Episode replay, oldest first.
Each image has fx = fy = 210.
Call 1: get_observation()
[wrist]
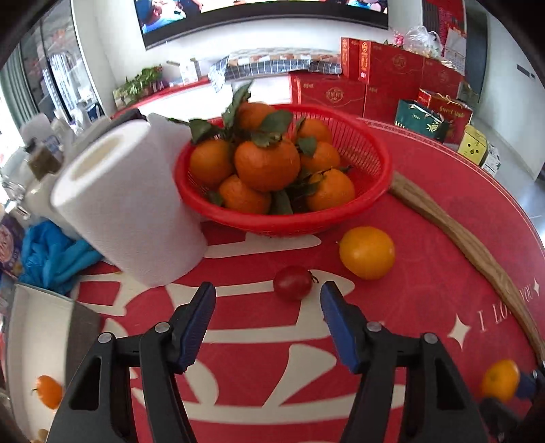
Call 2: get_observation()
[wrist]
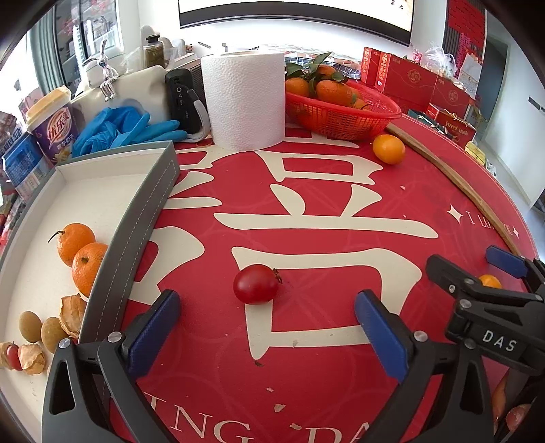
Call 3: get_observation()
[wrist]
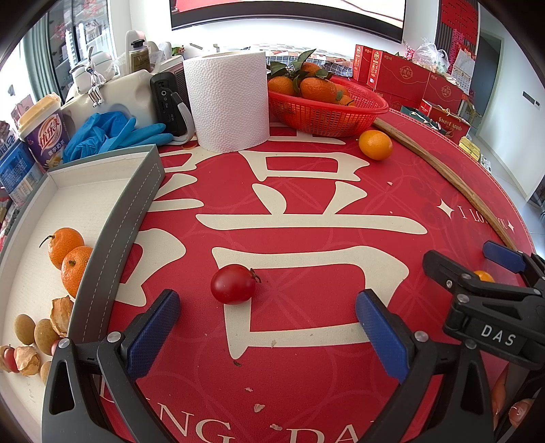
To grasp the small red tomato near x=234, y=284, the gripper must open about 22 mm.
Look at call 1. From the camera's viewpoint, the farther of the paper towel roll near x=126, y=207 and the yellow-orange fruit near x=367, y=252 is the yellow-orange fruit.
